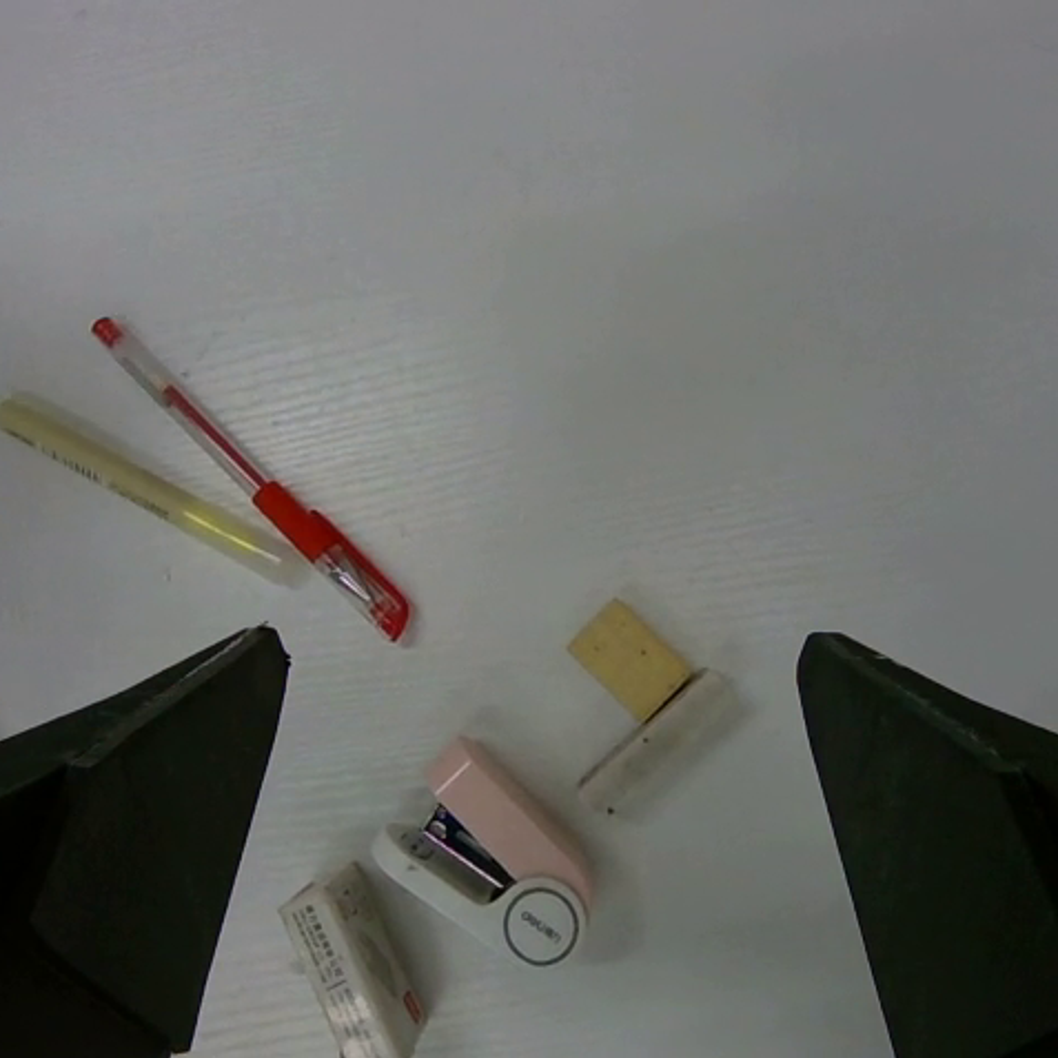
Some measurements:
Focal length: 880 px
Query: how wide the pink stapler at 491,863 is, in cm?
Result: About 5.2 centimeters, judging by the image.
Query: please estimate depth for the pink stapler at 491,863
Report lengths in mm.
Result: Around 248 millimeters.
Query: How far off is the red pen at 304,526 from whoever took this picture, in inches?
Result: I'd estimate 10.8 inches.
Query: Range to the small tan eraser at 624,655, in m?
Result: That's 0.259 meters.
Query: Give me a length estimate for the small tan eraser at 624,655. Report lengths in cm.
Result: close to 3.2 centimeters
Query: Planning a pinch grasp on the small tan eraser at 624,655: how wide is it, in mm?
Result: 21 millimeters or so.
